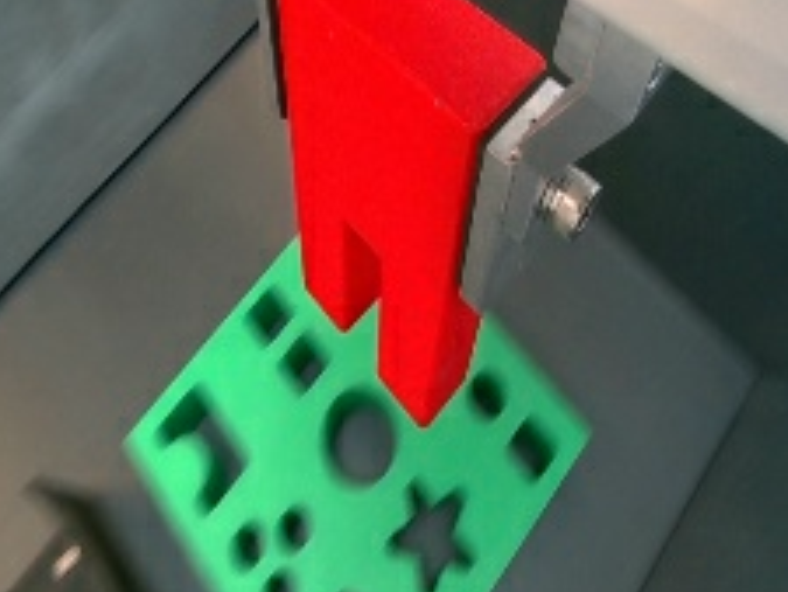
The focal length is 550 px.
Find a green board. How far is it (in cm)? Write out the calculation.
Pixel: (344, 544)
Edge pixels: (177, 382), (491, 586)
Size in pixels = √((491 − 177)² + (586 − 382)²) = 374 px
True size ≈ 24.0 cm
Distance = focal length × true size ÷ size in pixels = 550 × 24.0 ÷ 374 = 35.3 cm
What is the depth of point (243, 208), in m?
0.494
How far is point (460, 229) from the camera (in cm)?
12.4
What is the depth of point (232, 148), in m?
0.514
